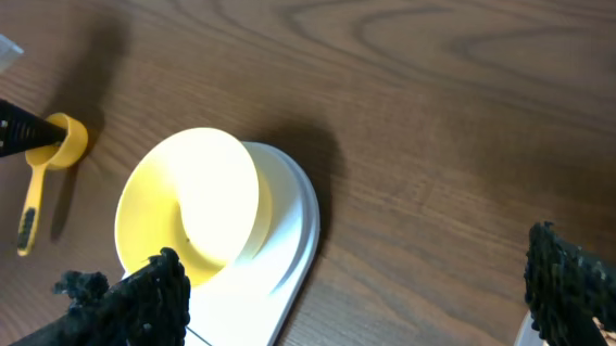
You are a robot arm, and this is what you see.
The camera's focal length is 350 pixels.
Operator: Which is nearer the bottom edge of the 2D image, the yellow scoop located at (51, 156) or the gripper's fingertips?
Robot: the gripper's fingertips
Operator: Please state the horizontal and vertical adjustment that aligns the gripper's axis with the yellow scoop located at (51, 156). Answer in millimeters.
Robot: left 334 and down 101
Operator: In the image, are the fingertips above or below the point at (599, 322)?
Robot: above
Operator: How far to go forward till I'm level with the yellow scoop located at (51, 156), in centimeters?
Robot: 28.2
